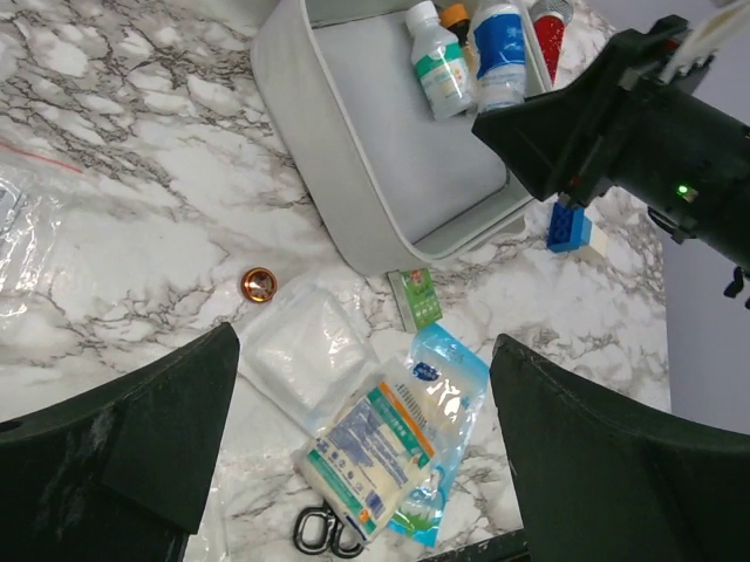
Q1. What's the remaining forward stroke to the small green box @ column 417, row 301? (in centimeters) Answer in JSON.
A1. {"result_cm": 17.0}

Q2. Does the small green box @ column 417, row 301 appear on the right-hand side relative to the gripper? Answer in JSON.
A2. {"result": true}

